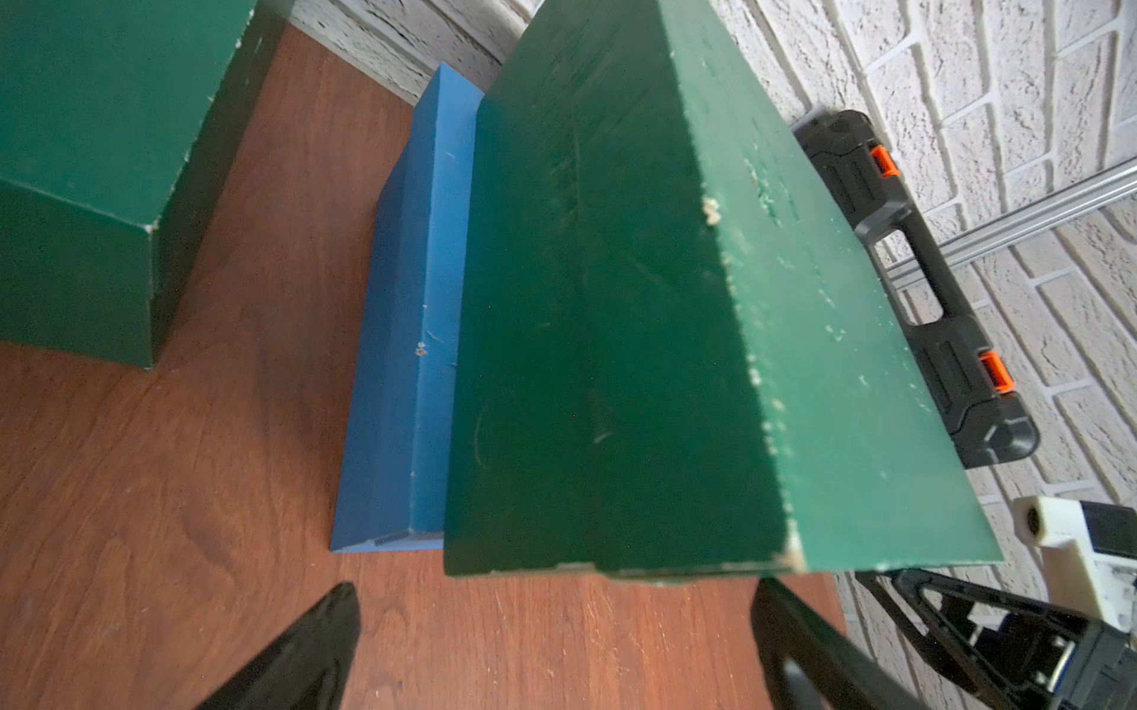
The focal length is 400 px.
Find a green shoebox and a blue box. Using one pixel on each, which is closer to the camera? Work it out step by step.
Green shoebox: pixel (128, 80), depth ≈ 12.8 cm
Blue box: pixel (397, 447), depth ≈ 16.4 cm
Compare the depths: 12.8 < 16.4
Closer to the camera: green shoebox
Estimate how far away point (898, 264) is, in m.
0.705
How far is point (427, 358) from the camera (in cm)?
16.6
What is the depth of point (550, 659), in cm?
28.1
